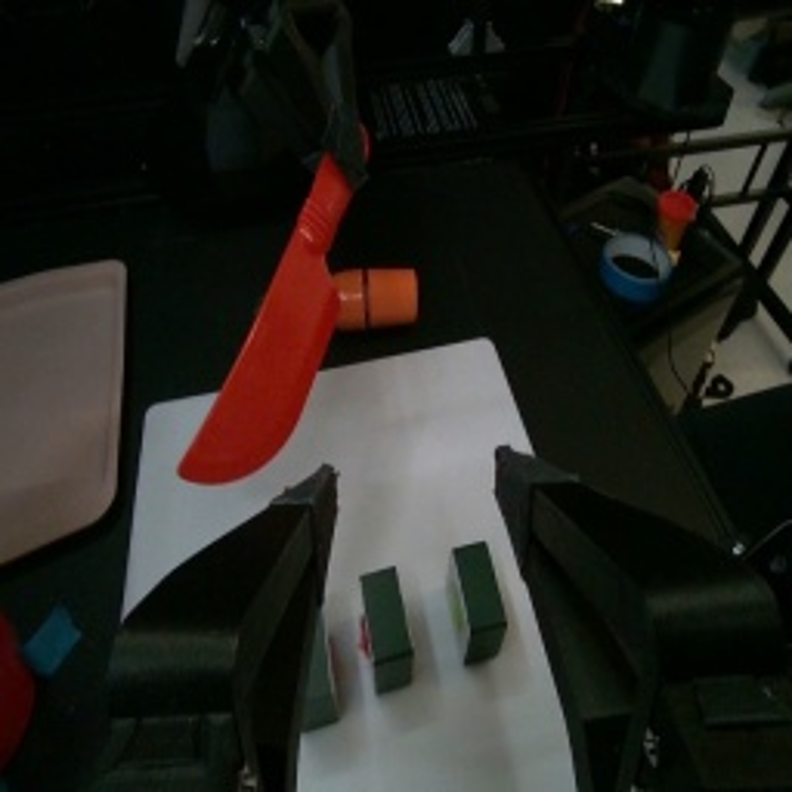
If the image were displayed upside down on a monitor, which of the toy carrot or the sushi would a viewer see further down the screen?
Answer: the toy carrot
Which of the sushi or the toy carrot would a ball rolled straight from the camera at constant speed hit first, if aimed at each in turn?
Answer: the sushi
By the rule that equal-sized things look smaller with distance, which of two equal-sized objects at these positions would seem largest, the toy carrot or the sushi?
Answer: the sushi
